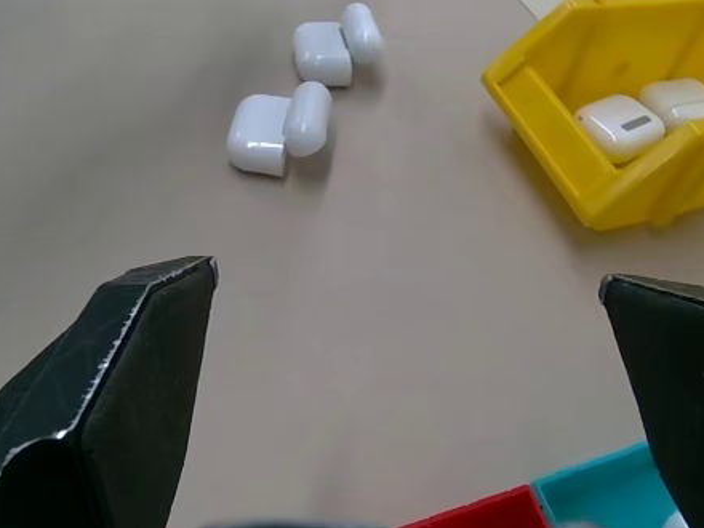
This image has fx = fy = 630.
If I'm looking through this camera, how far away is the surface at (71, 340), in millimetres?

68

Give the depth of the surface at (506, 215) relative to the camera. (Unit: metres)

0.317

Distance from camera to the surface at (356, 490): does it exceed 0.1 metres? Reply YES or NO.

YES.

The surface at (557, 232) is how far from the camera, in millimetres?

313

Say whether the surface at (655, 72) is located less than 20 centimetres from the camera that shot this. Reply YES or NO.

NO.

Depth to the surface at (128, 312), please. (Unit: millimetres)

71

